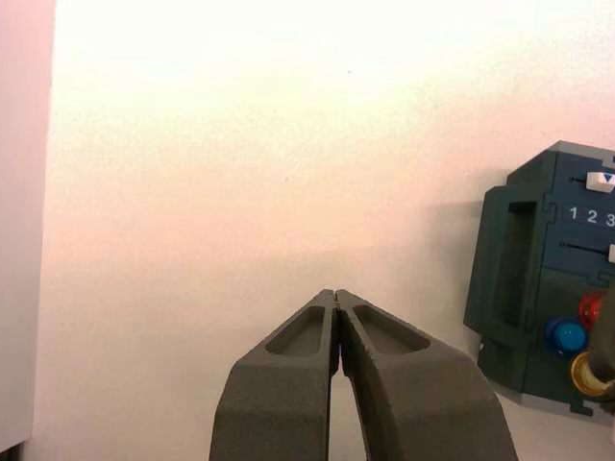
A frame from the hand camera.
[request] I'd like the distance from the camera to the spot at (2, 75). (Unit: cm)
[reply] 40.0
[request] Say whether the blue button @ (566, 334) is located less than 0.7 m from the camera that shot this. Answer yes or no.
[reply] Yes
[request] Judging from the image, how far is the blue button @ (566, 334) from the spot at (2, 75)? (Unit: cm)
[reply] 55.0
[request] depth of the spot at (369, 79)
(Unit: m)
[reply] 0.460
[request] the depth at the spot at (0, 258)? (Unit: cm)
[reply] 38.3
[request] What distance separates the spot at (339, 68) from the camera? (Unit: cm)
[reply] 46.4
